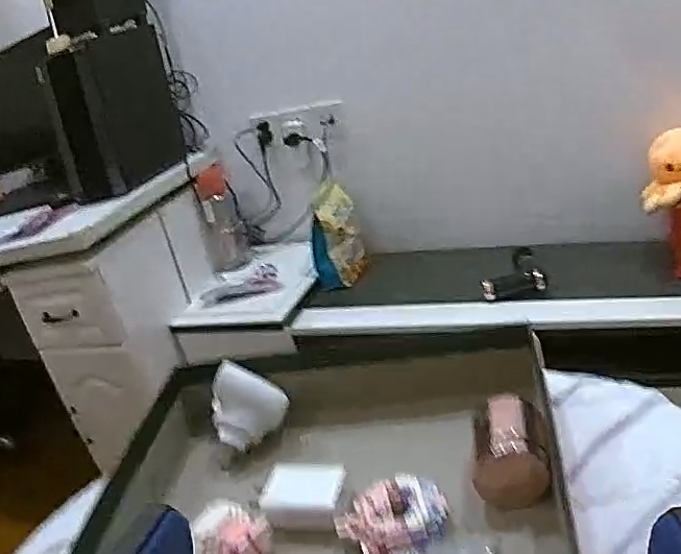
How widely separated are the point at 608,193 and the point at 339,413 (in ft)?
3.633

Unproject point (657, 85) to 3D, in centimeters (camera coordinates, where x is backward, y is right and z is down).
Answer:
(-122.5, 66.5, -43.0)

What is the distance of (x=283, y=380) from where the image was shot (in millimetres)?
488

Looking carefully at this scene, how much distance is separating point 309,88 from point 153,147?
395 mm

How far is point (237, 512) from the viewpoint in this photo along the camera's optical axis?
370mm

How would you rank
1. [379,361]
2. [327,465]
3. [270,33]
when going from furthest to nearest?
[270,33] → [379,361] → [327,465]

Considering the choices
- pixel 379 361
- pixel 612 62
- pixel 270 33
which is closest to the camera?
pixel 379 361

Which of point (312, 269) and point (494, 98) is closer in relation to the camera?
point (494, 98)

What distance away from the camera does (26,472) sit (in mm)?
1787

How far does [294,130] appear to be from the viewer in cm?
155.1

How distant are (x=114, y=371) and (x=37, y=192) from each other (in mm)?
684

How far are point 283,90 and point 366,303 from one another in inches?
22.47

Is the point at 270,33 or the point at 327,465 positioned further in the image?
the point at 270,33

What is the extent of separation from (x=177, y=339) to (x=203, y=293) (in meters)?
0.133

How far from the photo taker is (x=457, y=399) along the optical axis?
1.523ft

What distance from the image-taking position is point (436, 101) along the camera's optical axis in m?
1.416

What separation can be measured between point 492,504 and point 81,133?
1.288 meters

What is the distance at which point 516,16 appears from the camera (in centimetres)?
127.3

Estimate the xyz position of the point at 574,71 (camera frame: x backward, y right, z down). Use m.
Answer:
(-1.280, 0.490, -0.455)

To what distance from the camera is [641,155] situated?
1301 millimetres

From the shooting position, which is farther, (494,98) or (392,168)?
(392,168)

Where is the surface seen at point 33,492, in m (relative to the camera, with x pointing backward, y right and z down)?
(-1.681, -0.927, 0.607)

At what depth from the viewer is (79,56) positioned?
127.6cm
